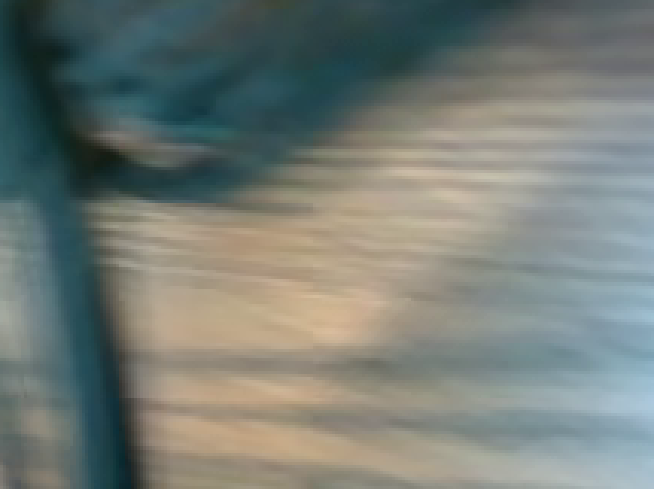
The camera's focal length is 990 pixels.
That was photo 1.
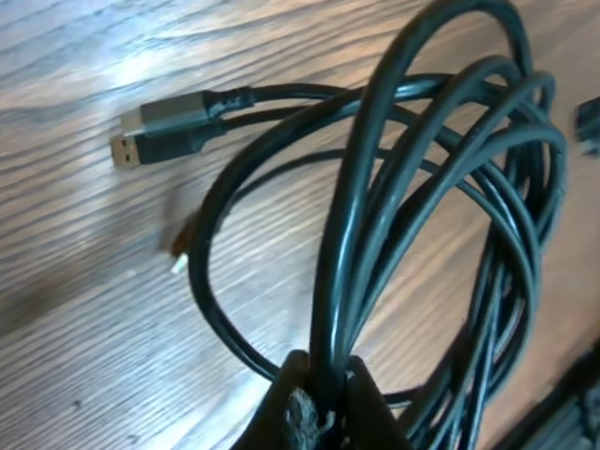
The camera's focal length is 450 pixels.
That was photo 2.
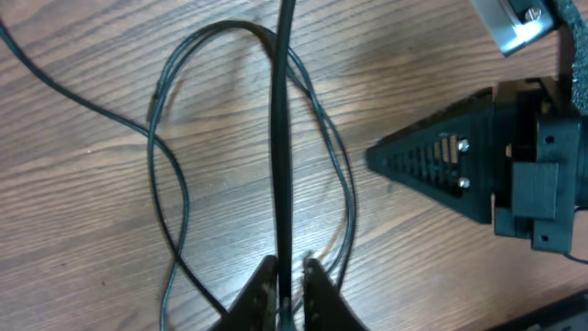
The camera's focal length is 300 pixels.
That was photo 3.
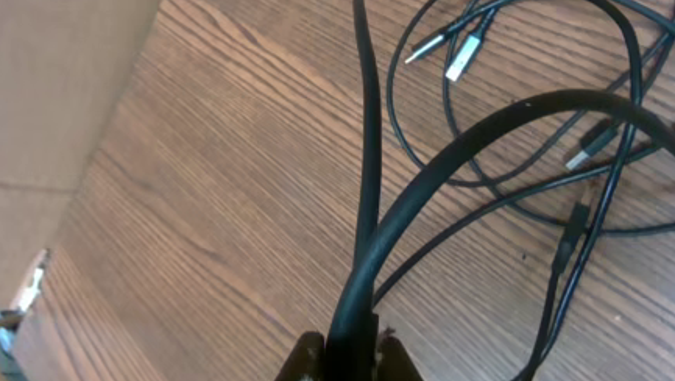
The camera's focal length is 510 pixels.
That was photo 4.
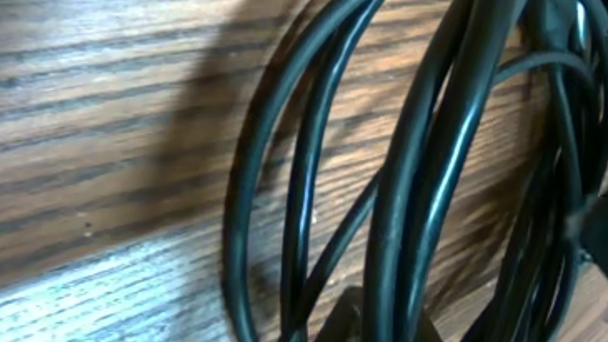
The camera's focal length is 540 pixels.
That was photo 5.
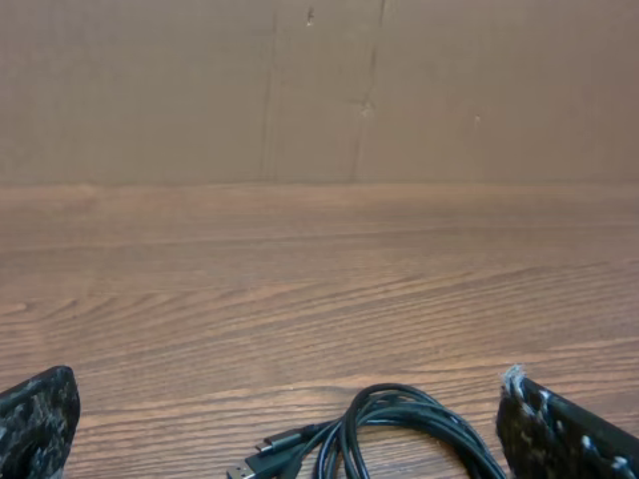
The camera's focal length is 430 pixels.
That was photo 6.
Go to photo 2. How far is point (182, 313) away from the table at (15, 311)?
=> 6.5cm
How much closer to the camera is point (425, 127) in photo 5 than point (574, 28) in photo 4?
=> 21.1cm
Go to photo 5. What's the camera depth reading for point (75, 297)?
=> 9.9cm
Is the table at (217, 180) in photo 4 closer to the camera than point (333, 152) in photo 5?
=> no
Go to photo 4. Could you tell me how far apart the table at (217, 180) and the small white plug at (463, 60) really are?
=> 21.8cm
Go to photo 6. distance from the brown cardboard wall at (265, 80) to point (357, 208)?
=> 21.1cm
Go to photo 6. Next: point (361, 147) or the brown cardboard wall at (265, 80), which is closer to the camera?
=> the brown cardboard wall at (265, 80)
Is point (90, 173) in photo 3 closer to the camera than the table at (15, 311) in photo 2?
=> no
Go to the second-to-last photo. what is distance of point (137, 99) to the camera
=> 9.1cm
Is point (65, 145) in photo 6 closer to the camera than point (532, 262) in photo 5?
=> no
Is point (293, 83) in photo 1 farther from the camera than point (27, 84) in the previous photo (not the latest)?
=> yes
